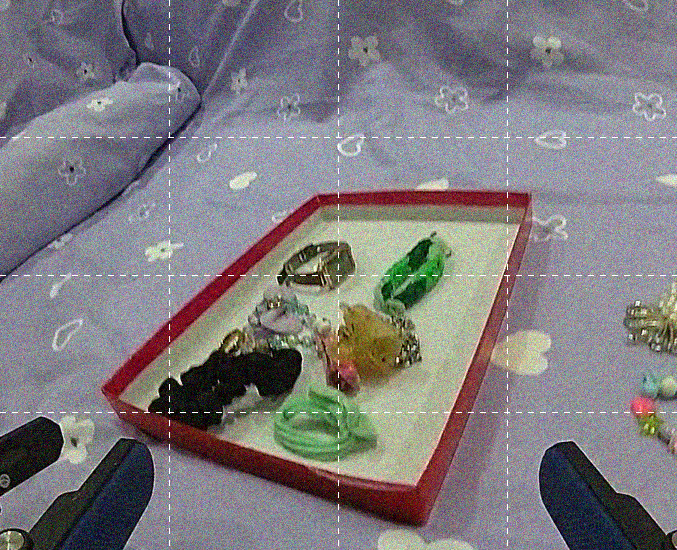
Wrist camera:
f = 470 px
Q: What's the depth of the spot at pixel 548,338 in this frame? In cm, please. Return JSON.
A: {"answer_cm": 24.7}
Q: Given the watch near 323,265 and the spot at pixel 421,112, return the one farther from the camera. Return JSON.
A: {"answer": "spot at pixel 421,112"}
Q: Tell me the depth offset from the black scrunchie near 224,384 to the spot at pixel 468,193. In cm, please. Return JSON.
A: {"answer_cm": 13.9}
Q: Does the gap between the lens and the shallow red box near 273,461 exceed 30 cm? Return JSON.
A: {"answer": false}
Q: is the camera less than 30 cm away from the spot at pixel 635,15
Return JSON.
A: {"answer": false}
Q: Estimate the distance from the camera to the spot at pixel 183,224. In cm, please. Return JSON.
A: {"answer_cm": 52.1}
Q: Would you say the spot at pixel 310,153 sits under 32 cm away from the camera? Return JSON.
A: {"answer": false}
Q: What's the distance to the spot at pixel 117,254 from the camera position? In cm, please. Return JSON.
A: {"answer_cm": 49.6}
